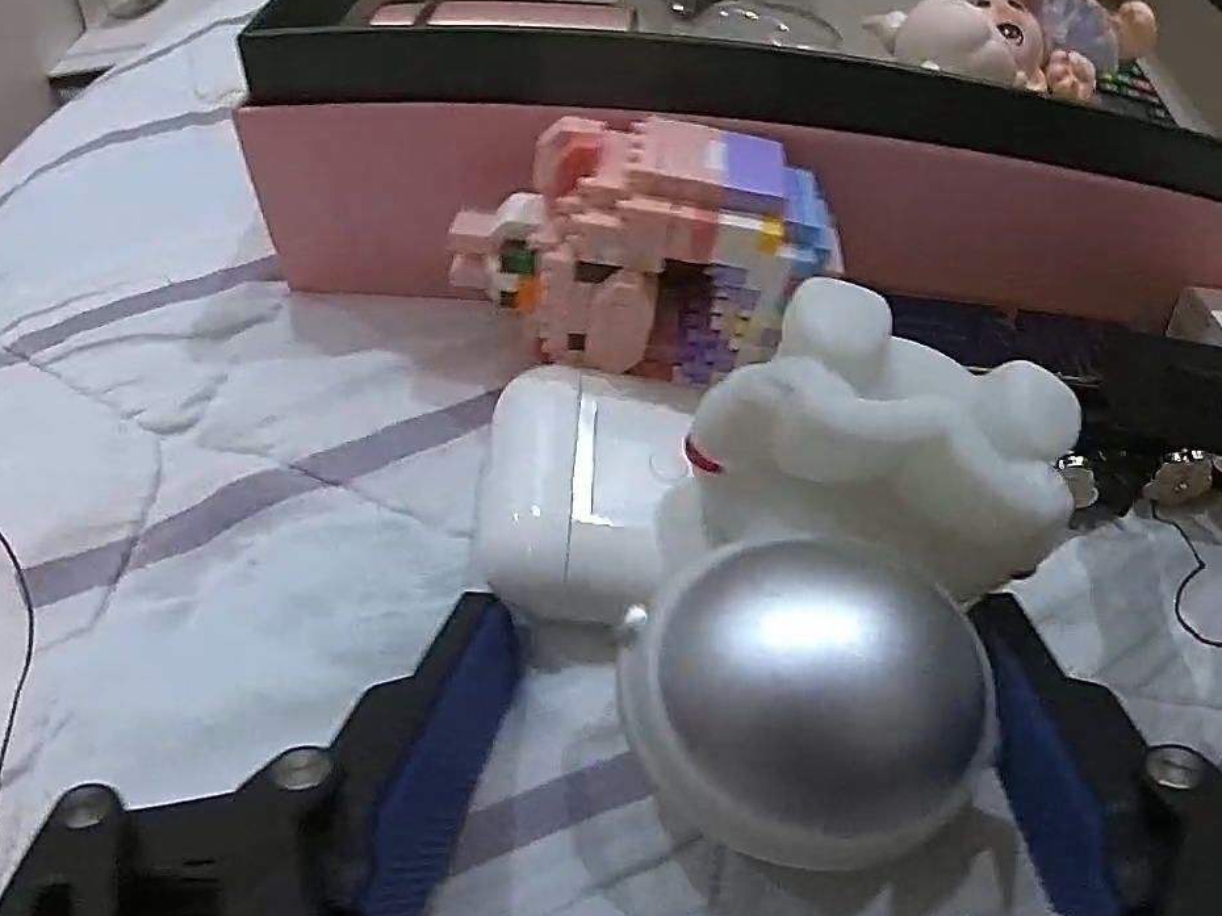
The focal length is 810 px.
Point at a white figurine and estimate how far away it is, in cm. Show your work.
Location: (883, 439)
Edges: (693, 418), (1062, 457)
Apparent span = sqrt((1062 - 693)**2 + (457 - 418)**2) = 371 px
Actual span ~ 4.7 cm
Depth = focal length * actual span / apparent span = 810 * 4.7 / 371 = 10.3 cm
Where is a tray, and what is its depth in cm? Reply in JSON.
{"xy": [883, 216], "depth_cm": 14.4}
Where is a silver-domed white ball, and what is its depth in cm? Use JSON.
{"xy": [811, 715], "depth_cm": 8.5}
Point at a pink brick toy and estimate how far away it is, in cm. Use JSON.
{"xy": [653, 249], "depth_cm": 11.4}
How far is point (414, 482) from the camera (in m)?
0.128
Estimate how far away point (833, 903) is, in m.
0.097
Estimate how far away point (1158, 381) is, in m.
0.127
